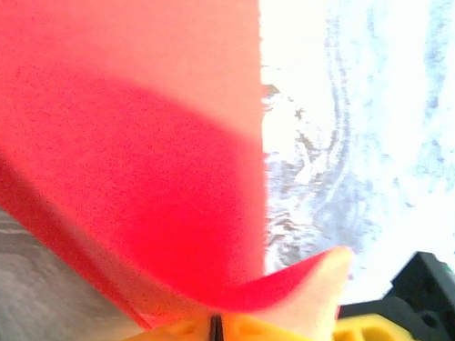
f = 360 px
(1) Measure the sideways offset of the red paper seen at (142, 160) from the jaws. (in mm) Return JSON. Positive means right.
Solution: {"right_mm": -16}
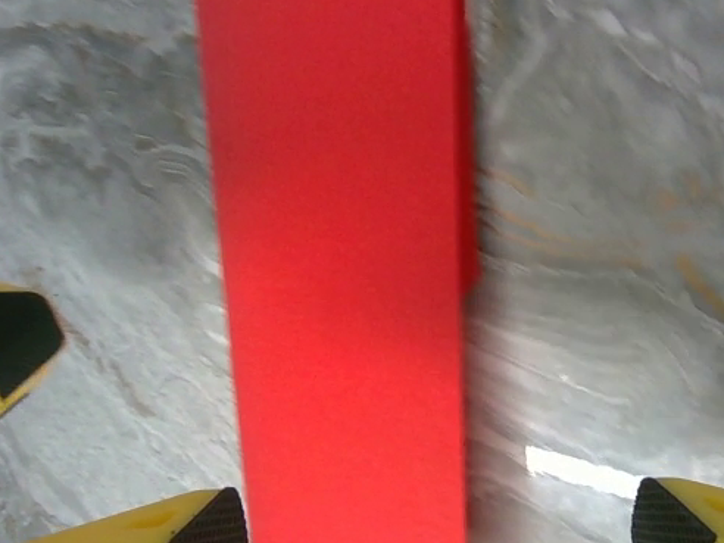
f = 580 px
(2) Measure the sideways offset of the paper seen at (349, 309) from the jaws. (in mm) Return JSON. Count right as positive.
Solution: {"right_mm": -23}
